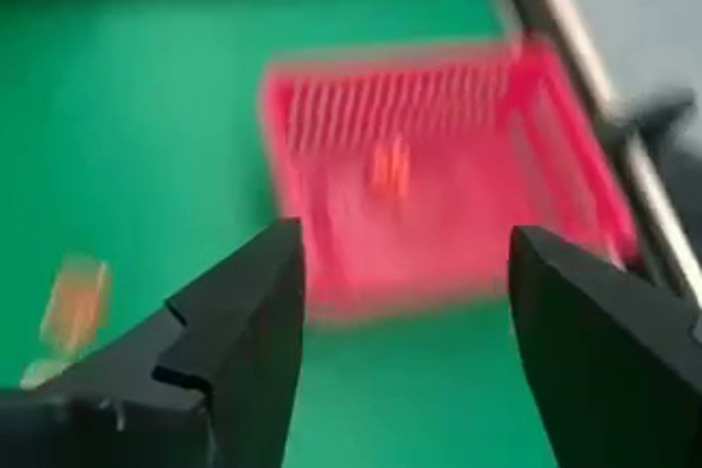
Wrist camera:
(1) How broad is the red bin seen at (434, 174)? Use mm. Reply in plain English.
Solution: The real width of the red bin seen at (434, 174) is roughly 155 mm.
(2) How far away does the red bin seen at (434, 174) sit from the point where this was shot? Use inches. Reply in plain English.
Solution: In camera coordinates, the red bin seen at (434, 174) has a depth of 14.8 in.
